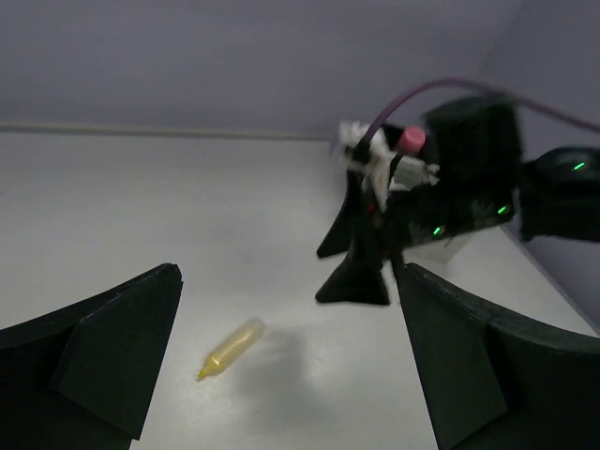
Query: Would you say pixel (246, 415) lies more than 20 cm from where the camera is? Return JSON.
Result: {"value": true}
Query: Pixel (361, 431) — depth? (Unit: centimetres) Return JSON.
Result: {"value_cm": 42.4}
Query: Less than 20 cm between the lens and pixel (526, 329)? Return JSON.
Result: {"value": true}
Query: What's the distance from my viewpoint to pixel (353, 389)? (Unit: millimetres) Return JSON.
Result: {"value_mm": 456}
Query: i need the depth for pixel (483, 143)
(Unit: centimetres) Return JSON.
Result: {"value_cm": 28.5}
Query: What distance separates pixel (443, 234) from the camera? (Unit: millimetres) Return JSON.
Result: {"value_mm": 331}
